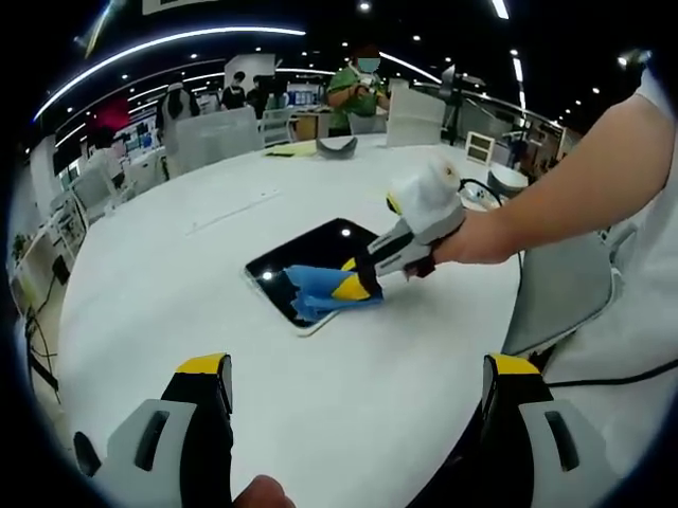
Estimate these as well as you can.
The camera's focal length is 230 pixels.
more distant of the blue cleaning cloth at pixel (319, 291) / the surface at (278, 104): The surface at (278, 104).
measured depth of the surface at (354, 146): 33.7 inches.
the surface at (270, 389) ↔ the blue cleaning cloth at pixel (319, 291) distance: 5.3 inches.
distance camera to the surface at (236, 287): 12.1 inches.
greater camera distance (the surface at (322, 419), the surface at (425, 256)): The surface at (425, 256).
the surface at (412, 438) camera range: 6.6 inches.
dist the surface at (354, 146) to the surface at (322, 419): 36.4 inches.
